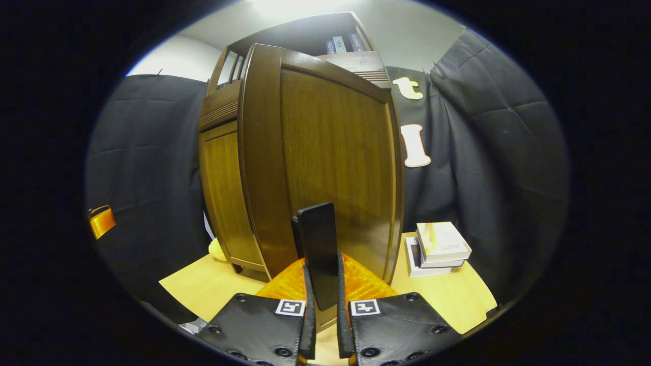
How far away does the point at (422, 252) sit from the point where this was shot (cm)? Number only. 49.1
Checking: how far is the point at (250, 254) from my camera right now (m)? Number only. 0.438
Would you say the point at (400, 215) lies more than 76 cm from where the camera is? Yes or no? No
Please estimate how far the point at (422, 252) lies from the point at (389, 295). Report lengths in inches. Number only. 22.5
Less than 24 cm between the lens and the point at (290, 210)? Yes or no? Yes
